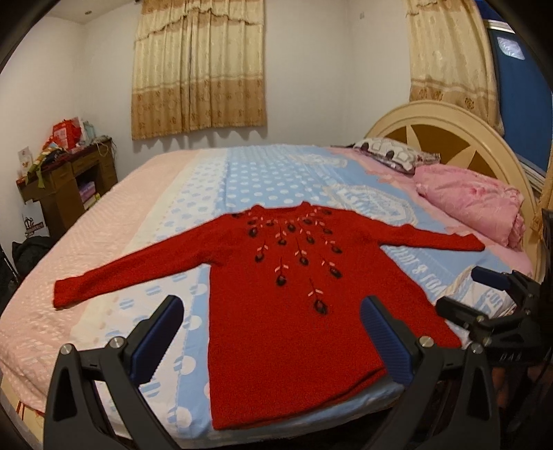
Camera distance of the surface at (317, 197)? about 670mm
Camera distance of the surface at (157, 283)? about 350mm
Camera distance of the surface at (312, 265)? about 385mm
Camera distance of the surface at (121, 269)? about 361mm
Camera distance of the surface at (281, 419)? about 157mm
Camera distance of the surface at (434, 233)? about 486mm
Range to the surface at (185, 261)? about 398mm
